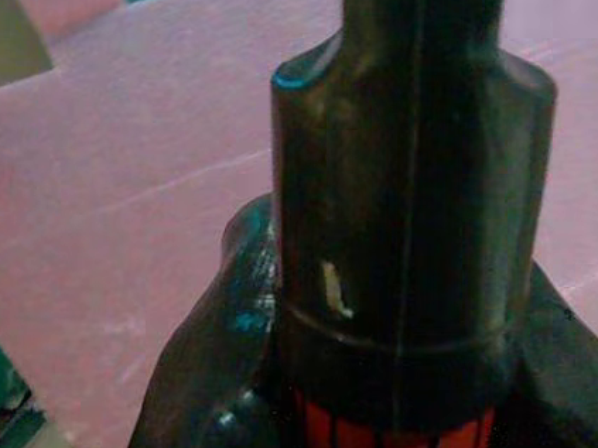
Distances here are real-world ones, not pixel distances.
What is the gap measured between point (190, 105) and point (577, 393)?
22.6cm

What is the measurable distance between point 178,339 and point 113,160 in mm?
208

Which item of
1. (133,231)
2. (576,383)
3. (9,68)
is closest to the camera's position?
(576,383)

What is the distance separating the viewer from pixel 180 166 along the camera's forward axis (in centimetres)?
26.6

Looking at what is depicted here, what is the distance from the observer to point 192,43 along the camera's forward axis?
24.7cm

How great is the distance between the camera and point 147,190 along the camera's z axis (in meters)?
0.27

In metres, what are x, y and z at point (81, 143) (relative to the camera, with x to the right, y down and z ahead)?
(-0.094, -0.035, 0.250)

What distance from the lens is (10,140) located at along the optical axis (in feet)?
0.80

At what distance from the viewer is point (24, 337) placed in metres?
0.28

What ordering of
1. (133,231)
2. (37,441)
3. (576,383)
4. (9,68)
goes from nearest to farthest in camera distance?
1. (576,383)
2. (9,68)
3. (133,231)
4. (37,441)

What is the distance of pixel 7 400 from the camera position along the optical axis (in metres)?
0.66

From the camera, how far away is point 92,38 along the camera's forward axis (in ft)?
0.77

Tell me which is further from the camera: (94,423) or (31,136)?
(94,423)

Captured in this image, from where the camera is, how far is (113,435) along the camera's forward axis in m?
0.31

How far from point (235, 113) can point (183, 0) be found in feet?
0.18

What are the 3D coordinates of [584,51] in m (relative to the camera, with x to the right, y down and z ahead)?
(0.161, -0.097, 0.305)

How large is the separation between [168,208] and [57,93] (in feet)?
0.23

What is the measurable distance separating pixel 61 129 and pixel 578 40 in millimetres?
270

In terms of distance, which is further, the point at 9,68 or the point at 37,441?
the point at 37,441

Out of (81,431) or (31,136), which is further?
(81,431)

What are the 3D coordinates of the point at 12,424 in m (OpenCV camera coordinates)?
(-0.308, 0.216, 0.640)

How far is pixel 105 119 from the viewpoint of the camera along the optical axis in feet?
0.82
